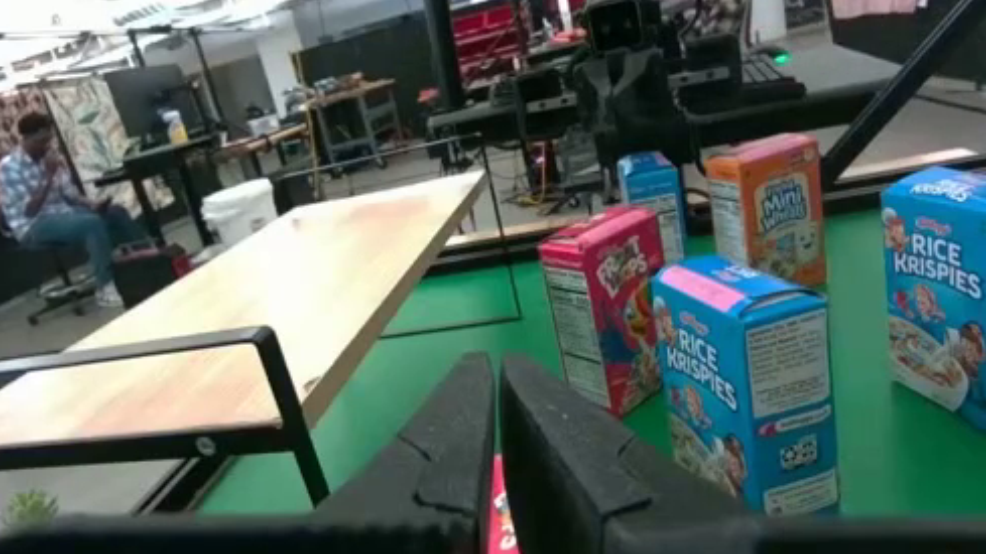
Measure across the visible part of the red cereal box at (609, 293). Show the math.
True span ≈ 12.7 cm
Endpoints: (594, 217), (633, 405)
Span in the image = √((633 − 594)² + (405 − 217)²) = 192 px
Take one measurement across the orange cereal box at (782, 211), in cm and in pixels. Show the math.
True span ≈ 8.4 cm
Endpoints: (713, 215), (822, 209)
Span in the image = √((822 − 713)² + (215 − 209)²) = 109 px
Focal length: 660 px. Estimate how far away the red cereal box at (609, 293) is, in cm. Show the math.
Depth = focal length × true span / span in the image = 660 × 12.7 / 192 = 43.7 cm
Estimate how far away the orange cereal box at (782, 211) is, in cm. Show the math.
Depth = focal length × true span / span in the image = 660 × 8.4 / 109 = 50.9 cm
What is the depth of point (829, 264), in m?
0.570
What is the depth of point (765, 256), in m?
0.522
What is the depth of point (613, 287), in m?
0.413
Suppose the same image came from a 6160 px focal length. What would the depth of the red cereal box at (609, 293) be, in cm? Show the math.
Depth = focal length × true span / span in the image = 6160 × 12.7 / 192 = 407.5 cm
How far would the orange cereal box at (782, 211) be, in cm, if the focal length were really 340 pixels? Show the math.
Depth = focal length × true span / span in the image = 340 × 8.4 / 109 = 26.2 cm
